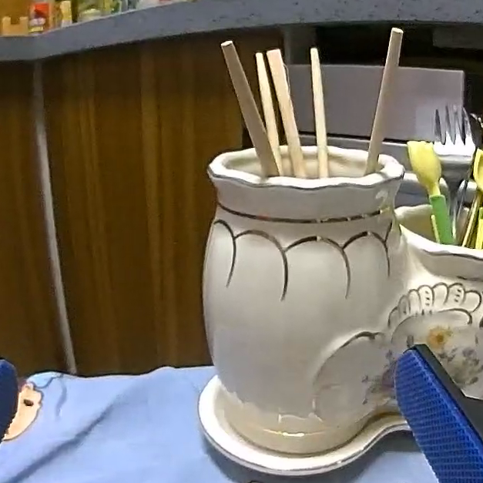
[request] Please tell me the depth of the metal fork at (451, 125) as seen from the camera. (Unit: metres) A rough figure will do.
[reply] 0.25m
